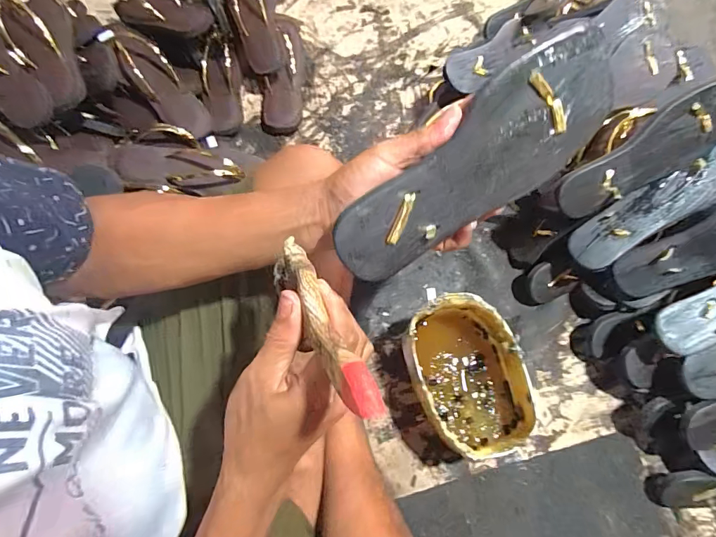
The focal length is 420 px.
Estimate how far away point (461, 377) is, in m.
0.510
